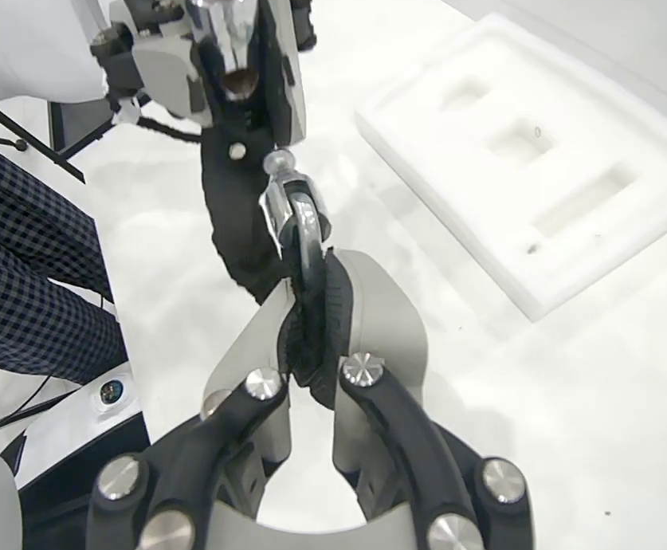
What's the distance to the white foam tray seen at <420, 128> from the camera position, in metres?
The depth is 0.414 metres.
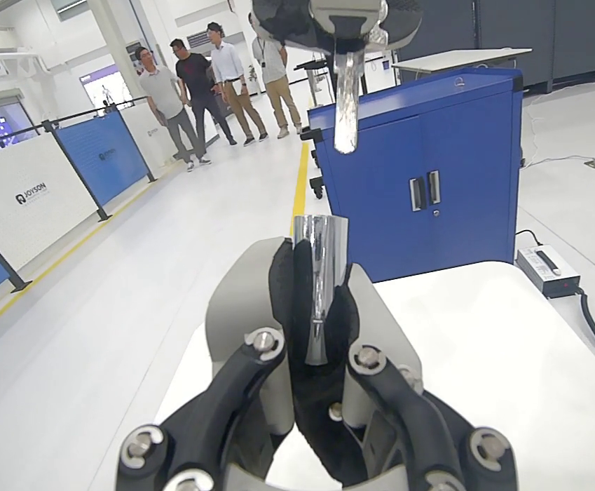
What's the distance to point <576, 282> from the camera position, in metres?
The depth is 1.179 metres.
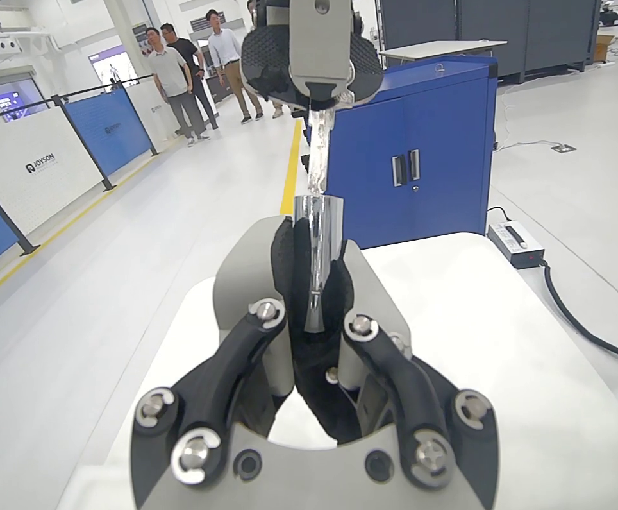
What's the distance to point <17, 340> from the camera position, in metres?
The depth is 1.657 metres.
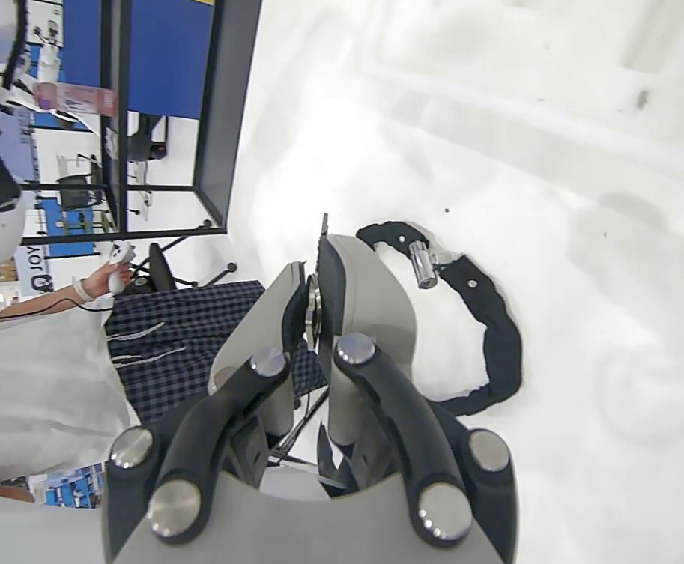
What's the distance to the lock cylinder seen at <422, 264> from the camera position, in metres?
The depth is 0.358 metres.
